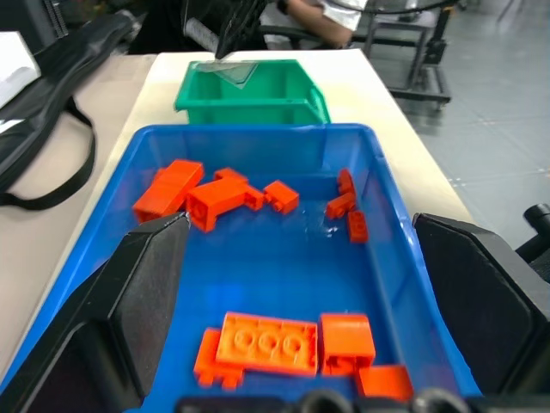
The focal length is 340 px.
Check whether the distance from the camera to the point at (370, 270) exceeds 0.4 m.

No

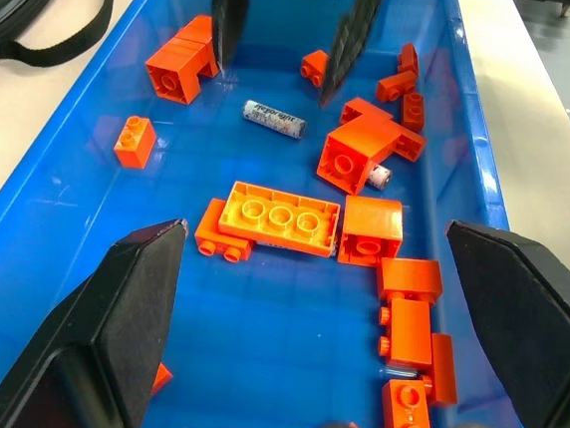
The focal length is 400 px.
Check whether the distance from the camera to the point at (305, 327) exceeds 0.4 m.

No

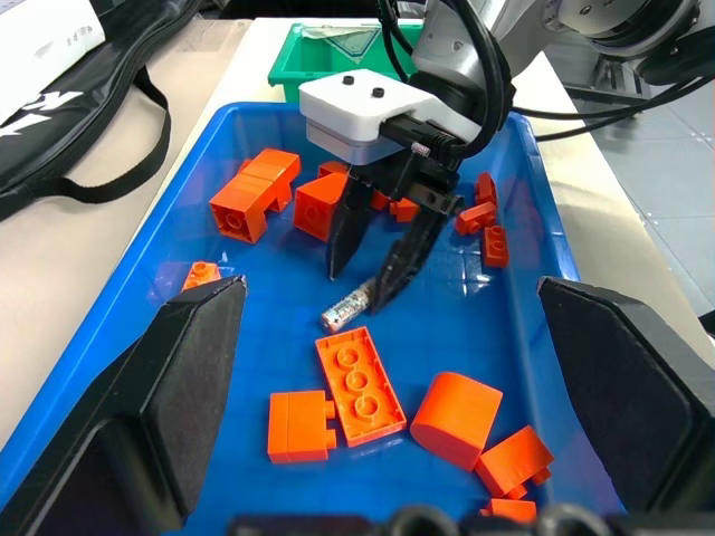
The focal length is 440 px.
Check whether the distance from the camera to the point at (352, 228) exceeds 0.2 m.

Yes

